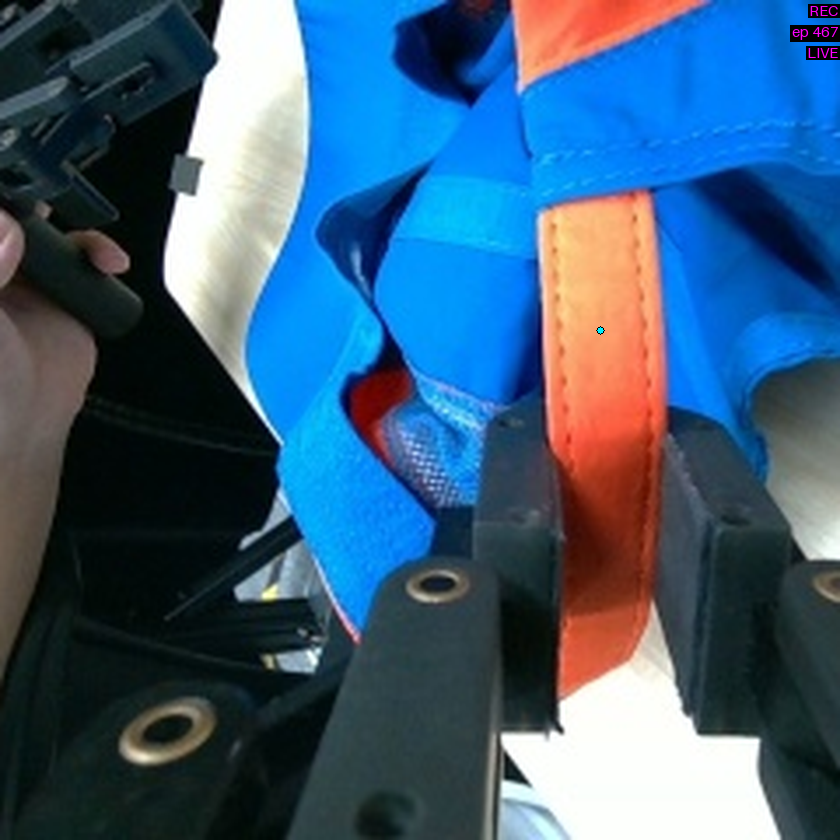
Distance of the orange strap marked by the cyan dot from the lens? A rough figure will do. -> 0.09 m.
